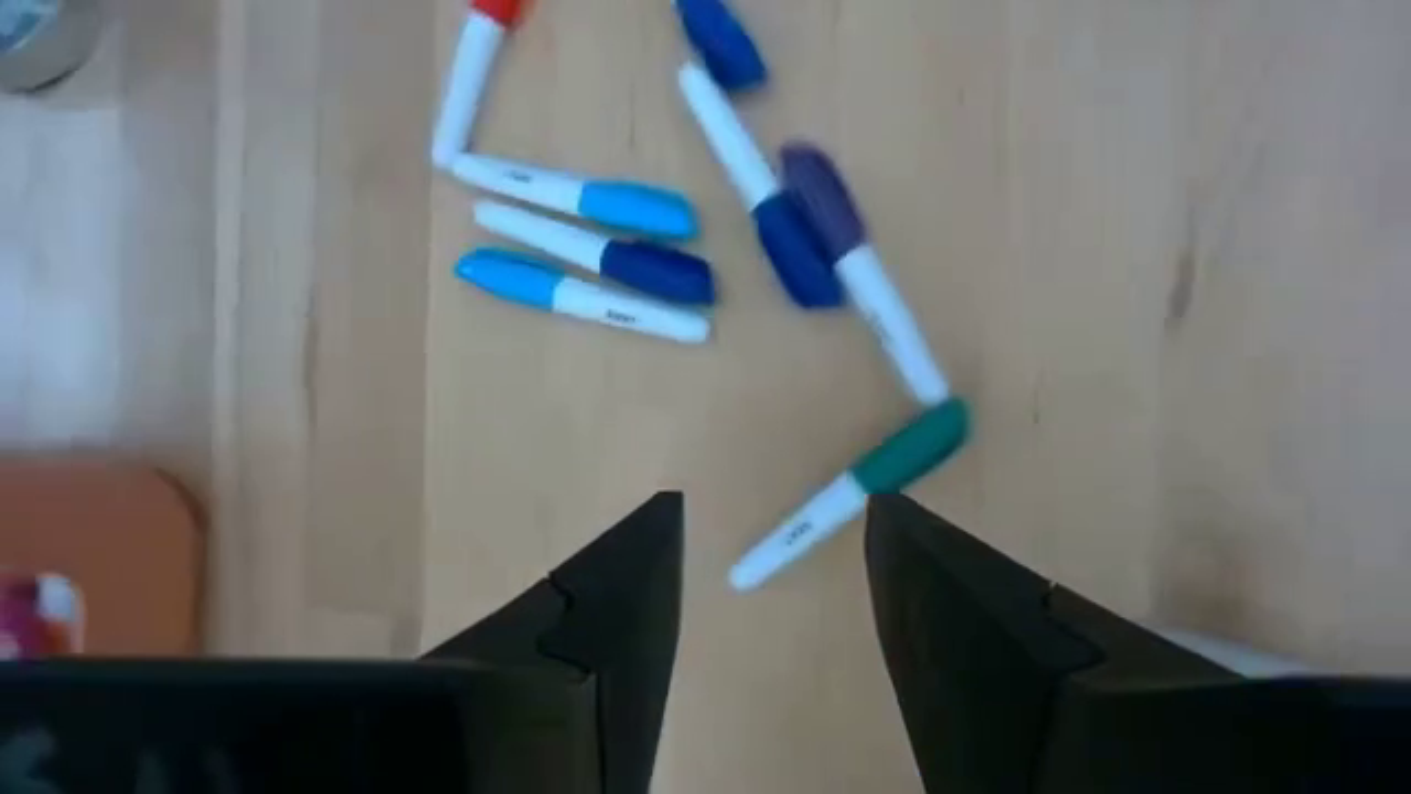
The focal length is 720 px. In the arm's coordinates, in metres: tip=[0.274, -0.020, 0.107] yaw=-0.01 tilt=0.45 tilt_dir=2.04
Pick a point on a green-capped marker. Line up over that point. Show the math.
Green-capped marker: at (849, 490)
Spot straight below the gripper: (825, 484)
Error right in the picture ~ 0.007 m
Error up in the picture ~ -0.002 m
Picture right, in the arm's axes = (cos(yaw), sin(yaw)) = (cos(-0.01), sin(-0.01)) = (1.000, -0.010)
Picture up, in the arm's axes = (-sin(yaw), cos(yaw)) = (0.010, 1.000)
Move = error right * picture right + error up * picture up = 0.007 * (1.000, -0.010) + (-0.002) * (0.010, 1.000) = (0.007, -0.002) m
Goal = tip + move = (0.274, -0.020) + (0.007, -0.002) = (0.281, -0.022) m
Distance to move = sqrt(0.007**2 + (-0.002)**2) = 0.007 m
Already lined up (within 0.02 m)? 0.007 < 0.02, so yes
